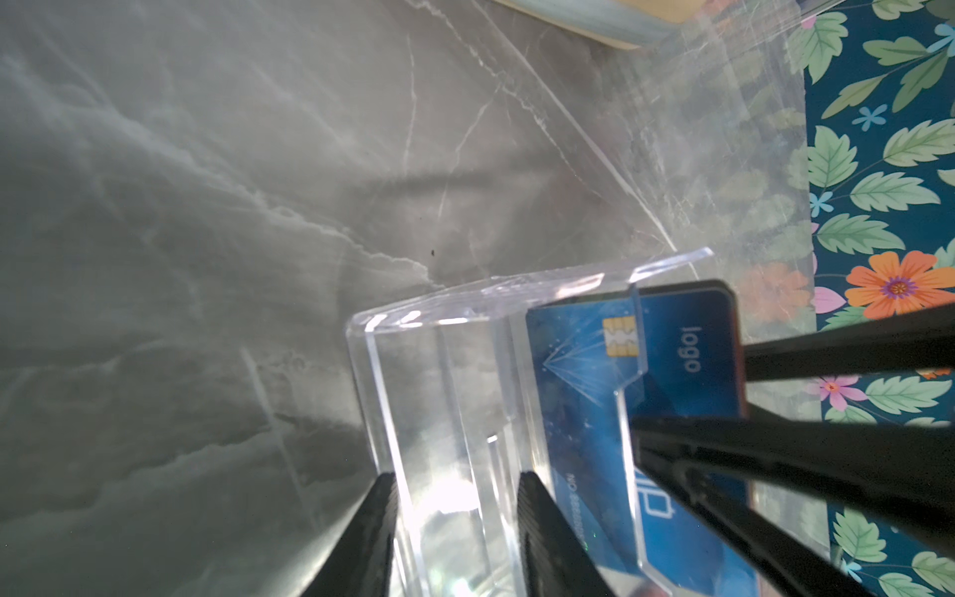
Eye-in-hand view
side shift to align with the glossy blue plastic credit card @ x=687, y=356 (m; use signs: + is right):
0.059
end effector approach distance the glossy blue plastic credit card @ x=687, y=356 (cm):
0.8
